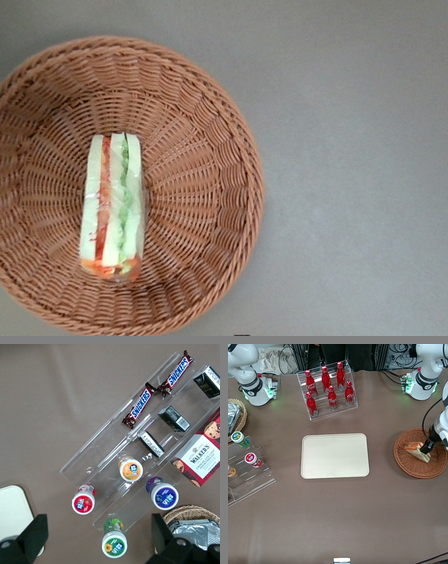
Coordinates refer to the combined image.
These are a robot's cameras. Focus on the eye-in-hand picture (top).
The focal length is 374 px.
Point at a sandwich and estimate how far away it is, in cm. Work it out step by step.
Location: (111, 204)
Edges: (84, 202), (144, 208)
Size in pixels = √((144 − 84)² + (208 − 202)²) = 60 px
True size ≈ 5.0 cm
Depth = focal length × true size / size in pixels = 374 × 5.0 / 60 = 31.2 cm
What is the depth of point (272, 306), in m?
0.42
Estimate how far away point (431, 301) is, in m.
0.41
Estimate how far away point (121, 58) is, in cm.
33.7
